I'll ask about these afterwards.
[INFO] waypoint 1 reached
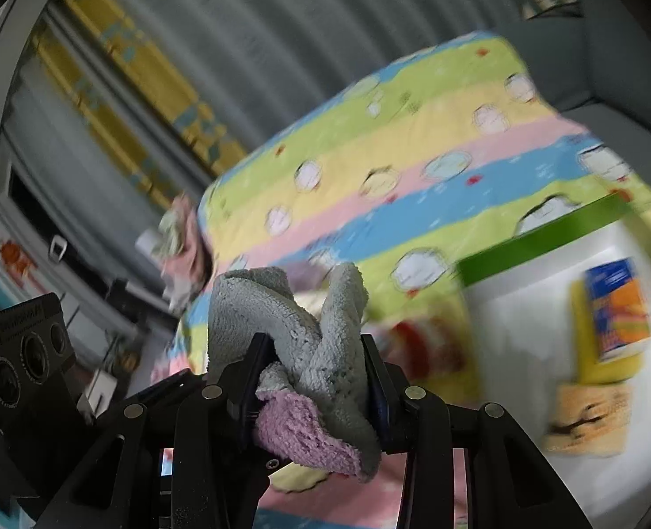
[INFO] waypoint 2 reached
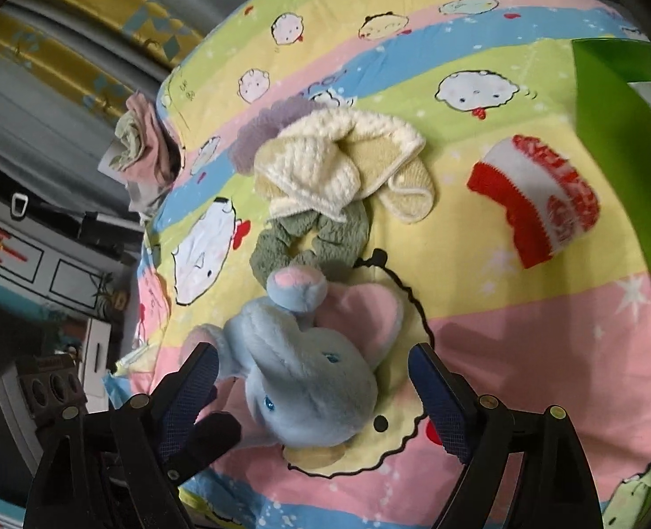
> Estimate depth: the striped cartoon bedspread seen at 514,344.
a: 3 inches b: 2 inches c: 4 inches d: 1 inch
c
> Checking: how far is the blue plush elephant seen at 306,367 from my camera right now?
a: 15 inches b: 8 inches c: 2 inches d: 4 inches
d
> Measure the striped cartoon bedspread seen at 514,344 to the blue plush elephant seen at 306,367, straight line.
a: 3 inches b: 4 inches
b
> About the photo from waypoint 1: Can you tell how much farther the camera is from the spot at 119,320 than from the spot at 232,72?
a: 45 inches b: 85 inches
a
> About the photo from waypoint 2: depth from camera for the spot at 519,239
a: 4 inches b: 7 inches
a
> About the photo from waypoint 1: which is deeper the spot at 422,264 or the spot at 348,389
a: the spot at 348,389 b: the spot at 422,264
b
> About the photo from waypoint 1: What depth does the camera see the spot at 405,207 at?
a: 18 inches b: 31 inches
a
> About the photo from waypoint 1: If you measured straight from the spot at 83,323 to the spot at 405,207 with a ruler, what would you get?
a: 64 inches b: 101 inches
b
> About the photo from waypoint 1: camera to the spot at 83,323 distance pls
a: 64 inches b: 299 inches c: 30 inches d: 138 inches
a
